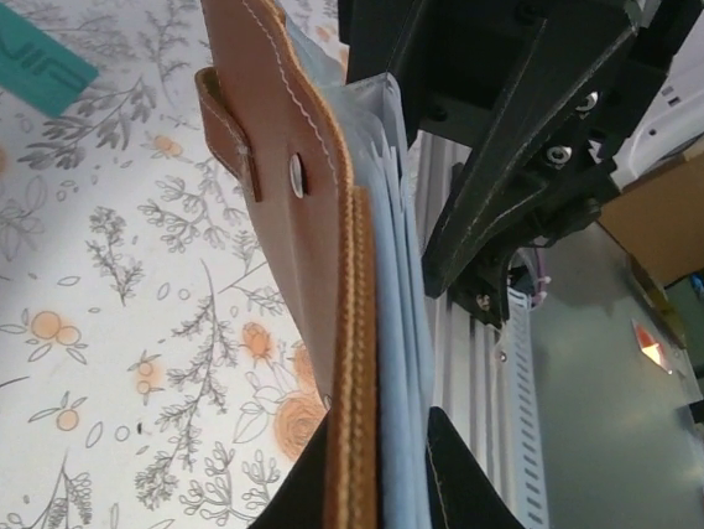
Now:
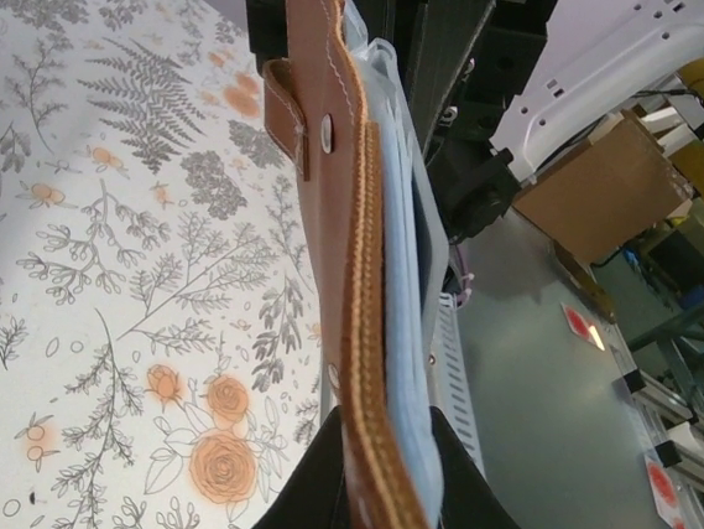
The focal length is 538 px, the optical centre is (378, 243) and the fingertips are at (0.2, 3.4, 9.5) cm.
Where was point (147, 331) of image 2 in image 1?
[245, 289]
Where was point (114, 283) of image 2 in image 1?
[219, 238]
